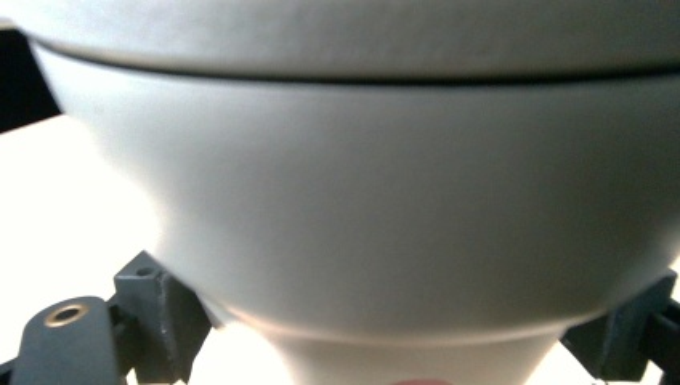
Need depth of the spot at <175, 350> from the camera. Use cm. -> 7cm
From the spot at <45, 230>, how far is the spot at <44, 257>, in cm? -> 4cm
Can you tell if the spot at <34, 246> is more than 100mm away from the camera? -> Yes
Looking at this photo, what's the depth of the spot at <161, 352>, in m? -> 0.07m
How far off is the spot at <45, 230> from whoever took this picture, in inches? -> 11in
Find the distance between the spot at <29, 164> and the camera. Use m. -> 0.38m
